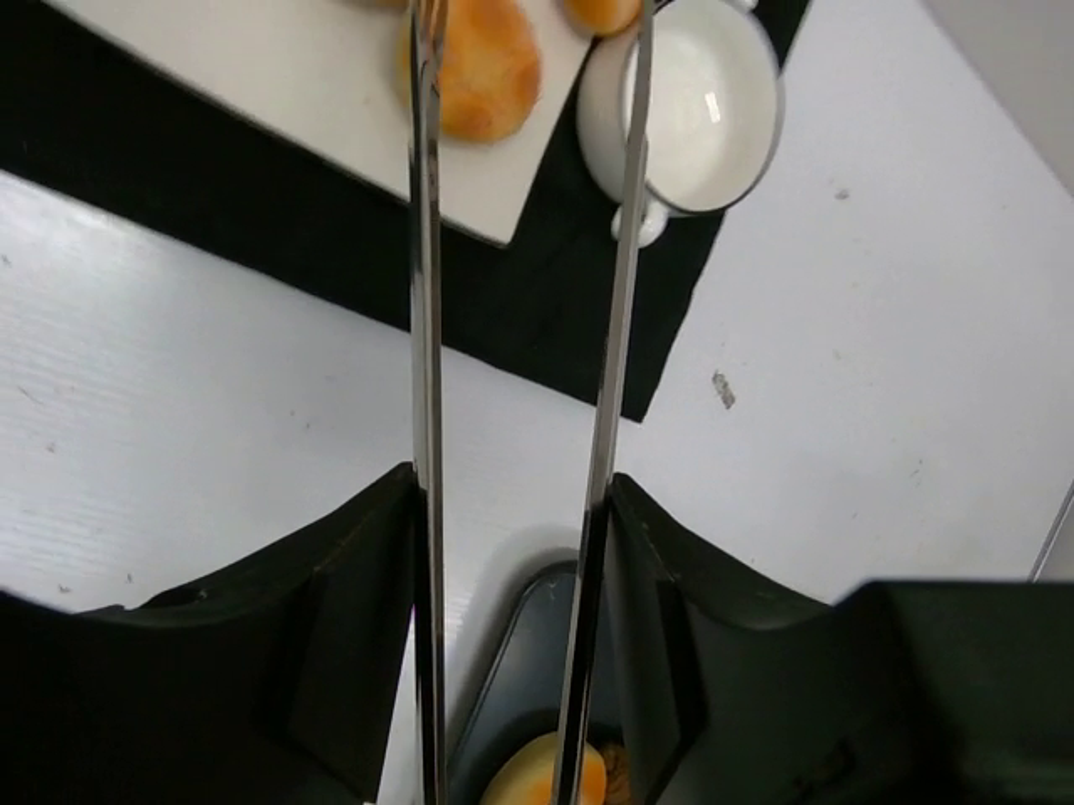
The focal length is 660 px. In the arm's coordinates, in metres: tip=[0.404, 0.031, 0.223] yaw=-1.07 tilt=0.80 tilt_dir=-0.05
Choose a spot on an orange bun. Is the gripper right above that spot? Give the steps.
Orange bun: pixel (490, 71)
Spot straight below the gripper: (327, 358)
Gap right in the image ≈ 0.063 m
Gap up in the image ≈ 0.127 m
Image right, in the arm's axes = (cos(yaw), sin(yaw)) = (cos(-1.07), sin(-1.07)) = (0.480, -0.877)
Image up, in the arm's axes = (-sin(yaw), cos(yaw)) = (0.877, 0.480)
Move = gap right · image right + gap up · image up = 0.063 · (0.480, -0.877) + 0.127 · (0.877, 0.480) = (0.142, 0.006) m
New position = tip + move = (0.404, 0.031) + (0.142, 0.006) = (0.546, 0.037) m
Length of the move = √(0.142² + 0.006²) = 0.142 m
Lined up (within 0.02 m)? 0.142 ≥ 0.02, so no
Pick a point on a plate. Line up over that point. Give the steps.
Plate: pixel (296, 66)
Spot straight below the gripper: (327, 358)
Gap right in the image ≈ -0.010 m
Gap up in the image ≈ 0.130 m
Image right, in the arm's axes = (cos(yaw), sin(yaw)) = (cos(-1.07), sin(-1.07)) = (0.480, -0.877)
Image up, in the arm's axes = (-sin(yaw), cos(yaw)) = (0.877, 0.480)
Move = gap right · image right + gap up · image up = -0.010 · (0.480, -0.877) + 0.130 · (0.877, 0.480) = (0.109, 0.071) m
New position = tip + move = (0.404, 0.031) + (0.109, 0.071) = (0.513, 0.102) m
Length of the move = √(0.109² + 0.071²) = 0.130 m
Lined up before the move (within 0.02 m)? 0.130 ≥ 0.02, so no
